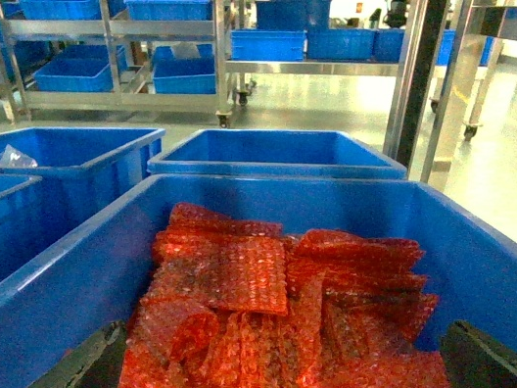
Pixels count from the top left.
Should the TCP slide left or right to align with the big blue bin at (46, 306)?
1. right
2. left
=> 2
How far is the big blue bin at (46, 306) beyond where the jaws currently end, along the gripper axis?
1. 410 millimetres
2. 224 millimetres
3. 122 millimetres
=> 3
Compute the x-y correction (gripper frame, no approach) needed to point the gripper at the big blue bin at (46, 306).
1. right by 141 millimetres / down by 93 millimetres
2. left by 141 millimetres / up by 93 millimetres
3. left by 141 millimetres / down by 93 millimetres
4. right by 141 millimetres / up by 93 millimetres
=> 3
